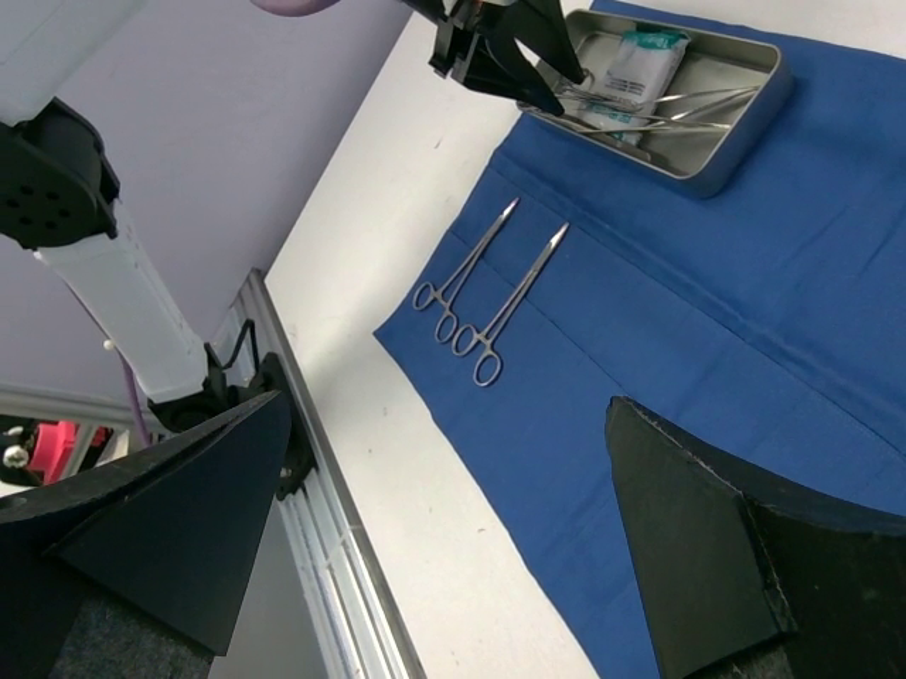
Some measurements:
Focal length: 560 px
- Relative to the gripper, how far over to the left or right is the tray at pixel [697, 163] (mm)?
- 155mm to the right
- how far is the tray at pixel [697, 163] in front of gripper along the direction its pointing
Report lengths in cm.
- ~23.6cm
